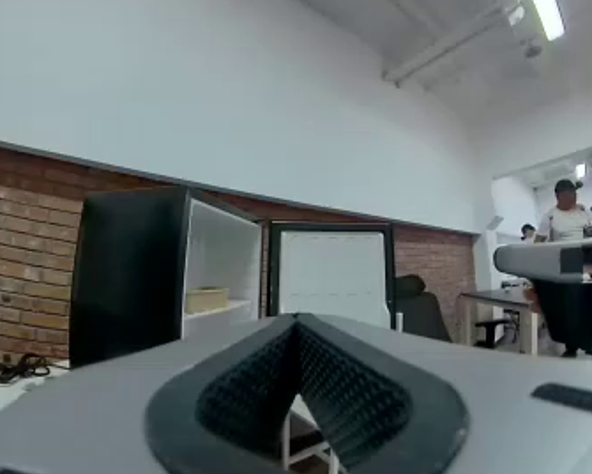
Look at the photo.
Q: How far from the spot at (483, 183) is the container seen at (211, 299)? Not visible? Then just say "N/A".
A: 12.3 ft
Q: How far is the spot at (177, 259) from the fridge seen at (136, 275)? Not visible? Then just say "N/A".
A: 0.3 ft
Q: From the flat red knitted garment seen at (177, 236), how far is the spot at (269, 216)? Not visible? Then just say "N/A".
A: N/A
